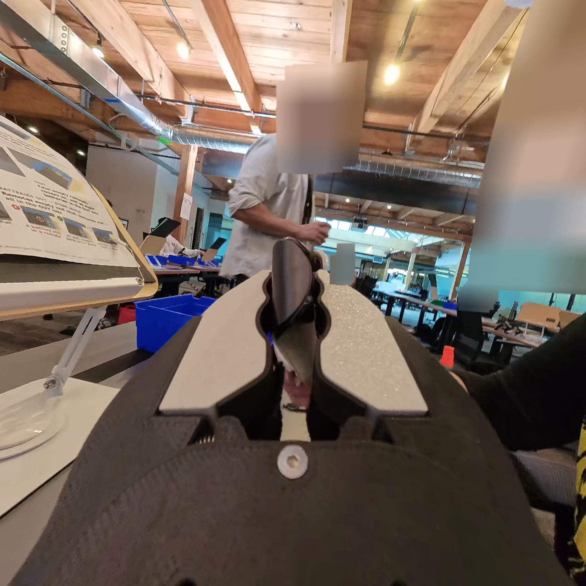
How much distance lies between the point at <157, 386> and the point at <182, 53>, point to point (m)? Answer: It's about 4.392 m.
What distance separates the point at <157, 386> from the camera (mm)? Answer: Its depth is about 68 mm.
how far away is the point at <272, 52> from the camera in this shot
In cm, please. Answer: It's about 294.9 cm away.
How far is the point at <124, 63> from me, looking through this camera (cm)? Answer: Roughly 342.6 cm from the viewpoint.
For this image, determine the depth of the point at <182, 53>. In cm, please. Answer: Roughly 302.4 cm from the viewpoint.
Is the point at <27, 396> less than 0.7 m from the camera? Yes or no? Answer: yes
